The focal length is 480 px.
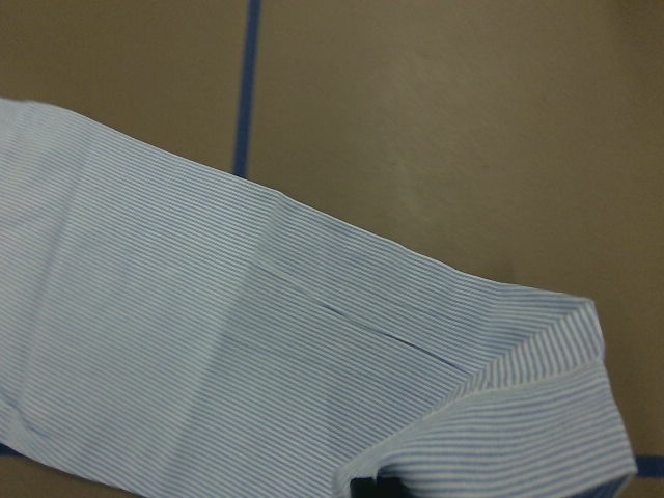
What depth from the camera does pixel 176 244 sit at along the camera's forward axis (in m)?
0.29

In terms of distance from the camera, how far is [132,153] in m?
0.32

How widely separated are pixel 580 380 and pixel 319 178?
0.583ft

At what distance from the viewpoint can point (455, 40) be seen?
0.32m

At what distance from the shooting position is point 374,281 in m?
0.27

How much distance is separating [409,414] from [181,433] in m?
0.12

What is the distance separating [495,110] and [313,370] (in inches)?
7.55

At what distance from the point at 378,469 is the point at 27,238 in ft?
0.88

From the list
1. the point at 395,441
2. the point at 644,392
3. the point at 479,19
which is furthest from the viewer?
the point at 479,19

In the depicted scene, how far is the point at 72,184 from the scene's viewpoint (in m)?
0.32

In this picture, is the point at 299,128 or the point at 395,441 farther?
the point at 299,128

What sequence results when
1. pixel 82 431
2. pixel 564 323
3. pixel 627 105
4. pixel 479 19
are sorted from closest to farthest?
pixel 564 323
pixel 82 431
pixel 627 105
pixel 479 19

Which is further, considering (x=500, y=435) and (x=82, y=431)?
(x=82, y=431)

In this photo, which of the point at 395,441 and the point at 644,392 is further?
the point at 644,392

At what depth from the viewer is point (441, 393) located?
0.806 ft

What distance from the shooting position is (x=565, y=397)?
0.605ft

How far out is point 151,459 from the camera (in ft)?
0.82

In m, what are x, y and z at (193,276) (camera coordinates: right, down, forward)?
(-0.083, 0.017, 0.283)

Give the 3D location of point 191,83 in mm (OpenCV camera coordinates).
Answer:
(-98, -113, 332)

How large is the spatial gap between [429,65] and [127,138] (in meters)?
0.21

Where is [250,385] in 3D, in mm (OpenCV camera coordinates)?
(-45, 74, 259)

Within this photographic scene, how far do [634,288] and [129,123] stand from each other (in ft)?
1.06

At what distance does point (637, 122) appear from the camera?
284 millimetres
